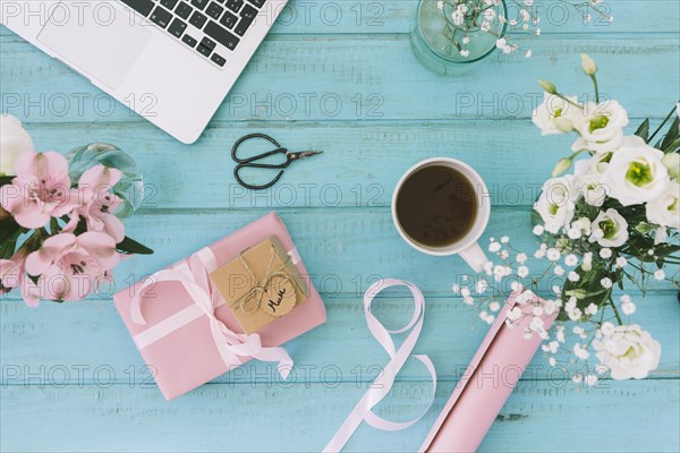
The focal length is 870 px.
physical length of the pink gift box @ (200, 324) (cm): 17.7
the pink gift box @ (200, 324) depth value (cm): 83.4
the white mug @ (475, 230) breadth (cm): 8.6
